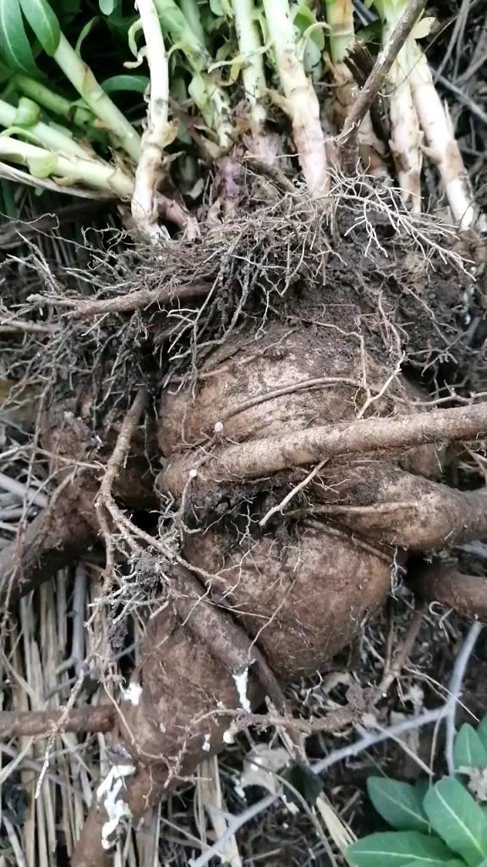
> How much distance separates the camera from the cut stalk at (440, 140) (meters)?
Somewhere near 0.317 meters.
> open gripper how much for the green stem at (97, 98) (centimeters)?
0.8 centimeters, roughly.
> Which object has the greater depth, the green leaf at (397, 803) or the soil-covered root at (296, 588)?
The green leaf, it's more distant.
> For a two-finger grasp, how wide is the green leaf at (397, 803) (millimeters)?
16 millimeters
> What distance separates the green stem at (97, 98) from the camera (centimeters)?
That's 31.0 centimeters.
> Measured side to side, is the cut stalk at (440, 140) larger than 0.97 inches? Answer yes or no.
No
